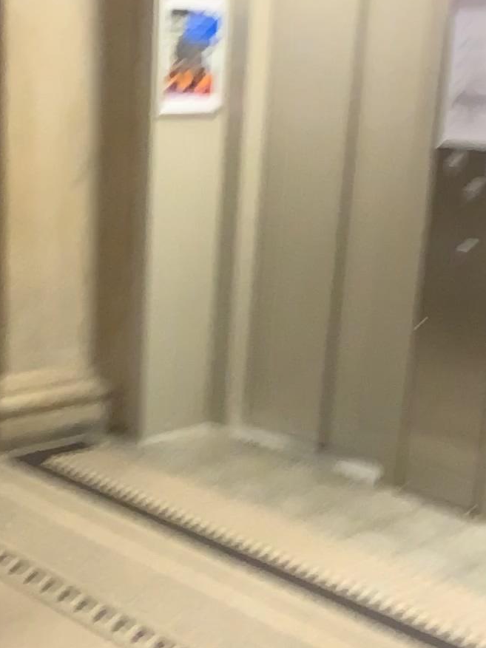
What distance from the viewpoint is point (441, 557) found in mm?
3829

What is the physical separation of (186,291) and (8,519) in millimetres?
1294

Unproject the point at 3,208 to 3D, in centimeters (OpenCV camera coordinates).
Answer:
(-90, -43, 444)

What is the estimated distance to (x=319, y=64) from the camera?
459 cm

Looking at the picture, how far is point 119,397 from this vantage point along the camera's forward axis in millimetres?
4869

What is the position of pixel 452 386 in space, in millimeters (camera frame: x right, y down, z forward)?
(720, 217, 4148)

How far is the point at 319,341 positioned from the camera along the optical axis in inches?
187

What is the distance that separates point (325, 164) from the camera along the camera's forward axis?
4.63 m

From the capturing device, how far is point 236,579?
357 cm

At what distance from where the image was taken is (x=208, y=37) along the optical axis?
4594mm

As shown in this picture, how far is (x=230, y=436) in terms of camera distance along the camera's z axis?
4.93 metres

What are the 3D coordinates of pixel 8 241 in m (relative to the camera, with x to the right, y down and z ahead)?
(-0.89, -0.31, 4.49)

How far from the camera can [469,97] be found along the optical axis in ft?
13.1

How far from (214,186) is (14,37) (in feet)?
3.15
